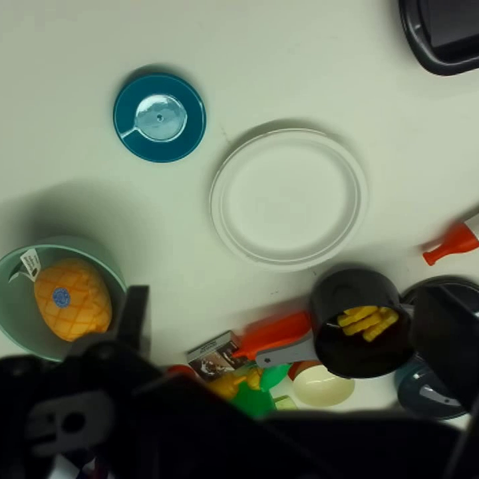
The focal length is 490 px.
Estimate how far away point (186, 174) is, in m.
0.556
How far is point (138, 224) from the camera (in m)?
0.593
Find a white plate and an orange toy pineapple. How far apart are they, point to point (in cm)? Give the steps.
White plate: pixel (288, 191), depth ≈ 55.5 cm
Orange toy pineapple: pixel (72, 295), depth ≈ 55.2 cm
Offset across the image ≈ 27.1 cm
Depth offset = 55.5 − 55.2 = 0.3 cm
Distance = √(offset across the image² + depth offset²) = √(27.1² + 0.3²) = 27.1 cm
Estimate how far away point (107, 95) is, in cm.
51.7
